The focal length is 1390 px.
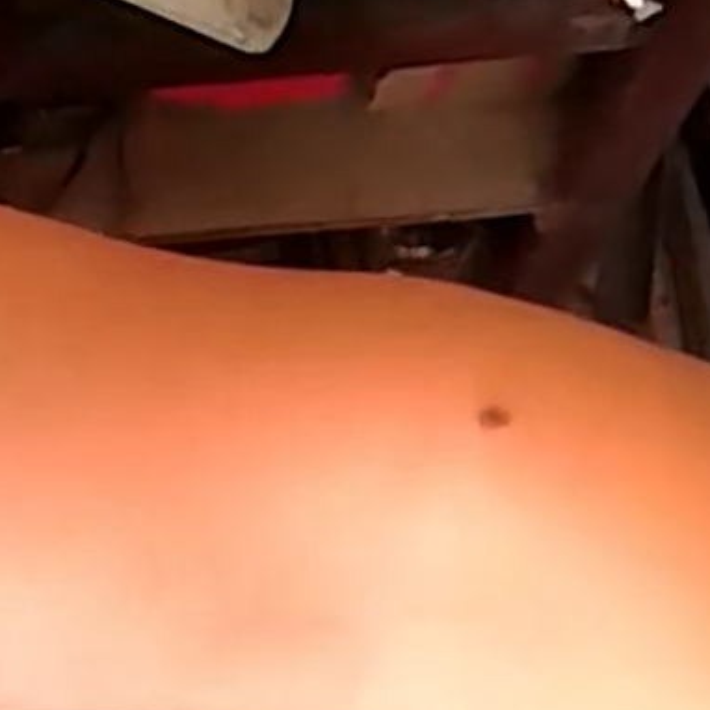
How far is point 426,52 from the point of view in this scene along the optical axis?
3.166 ft

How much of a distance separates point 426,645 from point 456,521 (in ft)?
0.080

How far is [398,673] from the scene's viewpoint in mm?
237

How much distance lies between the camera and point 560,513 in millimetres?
223

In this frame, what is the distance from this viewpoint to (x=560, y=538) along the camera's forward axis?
223 mm

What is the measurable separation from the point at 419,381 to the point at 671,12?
805 mm

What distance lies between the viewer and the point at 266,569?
217 mm

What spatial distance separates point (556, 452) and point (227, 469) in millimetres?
52

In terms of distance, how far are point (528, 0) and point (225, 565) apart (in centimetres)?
81.2

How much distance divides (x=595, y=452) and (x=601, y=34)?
784 mm

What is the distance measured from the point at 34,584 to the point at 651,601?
0.096 meters

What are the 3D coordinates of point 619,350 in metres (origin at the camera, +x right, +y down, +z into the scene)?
(0.043, -0.001, 0.239)

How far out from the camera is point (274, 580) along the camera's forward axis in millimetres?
218

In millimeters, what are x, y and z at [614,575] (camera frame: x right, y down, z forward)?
(40, 34, 224)

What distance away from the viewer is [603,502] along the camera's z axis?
0.735 ft

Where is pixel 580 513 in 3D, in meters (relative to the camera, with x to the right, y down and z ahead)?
(0.035, 0.025, 0.223)

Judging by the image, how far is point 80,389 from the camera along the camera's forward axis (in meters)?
0.205

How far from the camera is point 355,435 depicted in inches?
8.63
